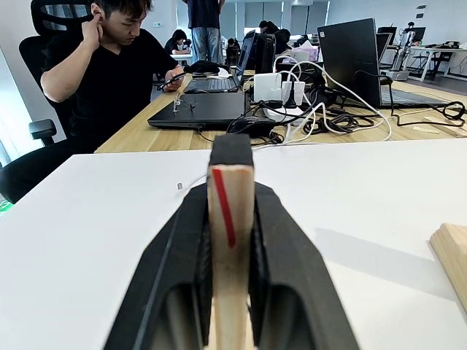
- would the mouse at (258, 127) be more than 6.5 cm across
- No
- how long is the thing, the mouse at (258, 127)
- 10.0 cm
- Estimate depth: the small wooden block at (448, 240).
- 19.6 cm
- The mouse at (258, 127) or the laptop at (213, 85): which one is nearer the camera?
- The mouse
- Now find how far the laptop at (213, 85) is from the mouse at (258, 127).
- 67.6 cm
